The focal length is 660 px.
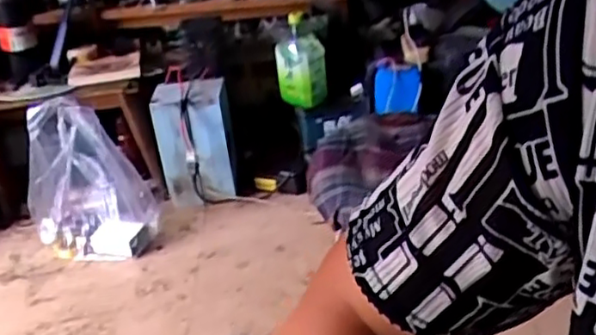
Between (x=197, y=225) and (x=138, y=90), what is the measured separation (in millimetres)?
341

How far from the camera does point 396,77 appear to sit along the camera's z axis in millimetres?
1466

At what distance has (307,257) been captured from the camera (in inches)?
53.05

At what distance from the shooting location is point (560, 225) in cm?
28.2

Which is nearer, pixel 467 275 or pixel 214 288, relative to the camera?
pixel 467 275

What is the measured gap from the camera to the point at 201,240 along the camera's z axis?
1.413m

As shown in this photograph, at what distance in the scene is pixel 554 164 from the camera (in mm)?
268

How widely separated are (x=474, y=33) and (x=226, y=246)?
0.730 metres

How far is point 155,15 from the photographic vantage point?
5.853 feet

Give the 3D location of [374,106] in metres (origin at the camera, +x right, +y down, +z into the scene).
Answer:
(0.175, -0.140, 1.497)

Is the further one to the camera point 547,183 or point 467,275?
point 467,275

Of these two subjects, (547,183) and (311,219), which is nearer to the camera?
(547,183)

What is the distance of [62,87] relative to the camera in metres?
1.454

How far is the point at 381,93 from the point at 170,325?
0.663 meters

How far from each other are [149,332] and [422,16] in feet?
3.213

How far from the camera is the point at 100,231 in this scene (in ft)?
4.650

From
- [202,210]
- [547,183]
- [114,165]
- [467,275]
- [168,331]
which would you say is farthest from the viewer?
[202,210]

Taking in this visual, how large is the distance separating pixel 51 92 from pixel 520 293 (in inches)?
52.23

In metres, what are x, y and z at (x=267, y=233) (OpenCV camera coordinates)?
(-0.067, 0.143, 1.414)

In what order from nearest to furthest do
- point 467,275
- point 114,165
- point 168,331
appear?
point 467,275 → point 168,331 → point 114,165

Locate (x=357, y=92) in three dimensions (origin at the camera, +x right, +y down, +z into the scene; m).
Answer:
(0.138, -0.174, 1.523)

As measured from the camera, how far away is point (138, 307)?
4.115 ft

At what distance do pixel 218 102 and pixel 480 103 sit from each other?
4.052ft
